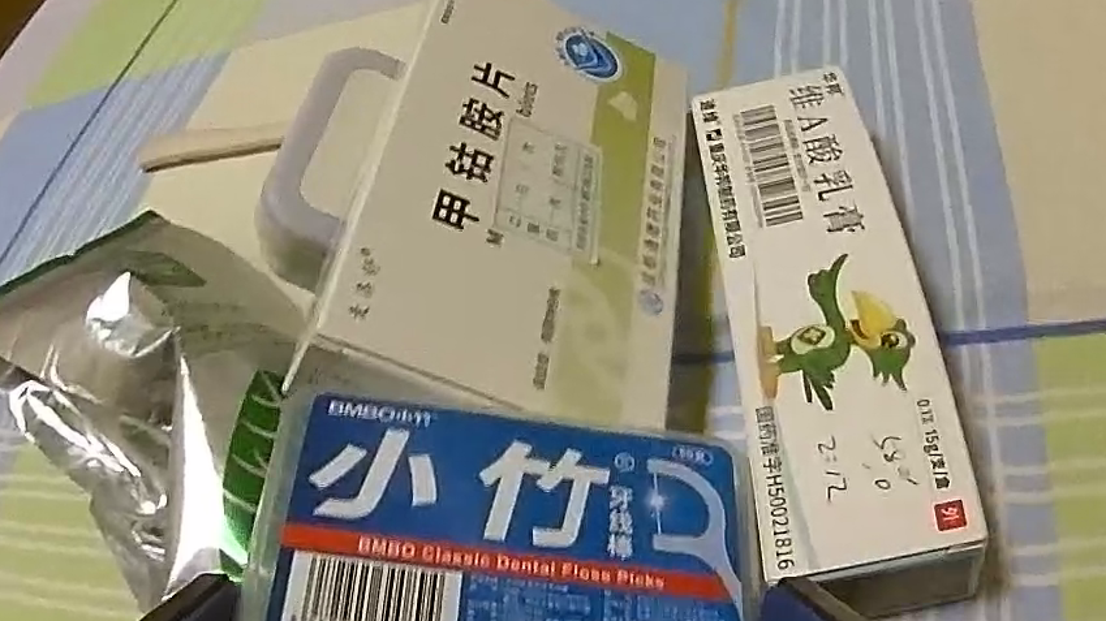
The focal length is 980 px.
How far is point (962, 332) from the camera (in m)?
0.195
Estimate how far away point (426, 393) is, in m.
0.173
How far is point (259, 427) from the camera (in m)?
0.201
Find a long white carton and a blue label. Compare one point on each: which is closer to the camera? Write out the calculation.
Long white carton: at (864, 482), depth: about 15.8 cm
Blue label: at (451, 540), depth: about 13.0 cm
Depths: 13.0 < 15.8
Answer: blue label
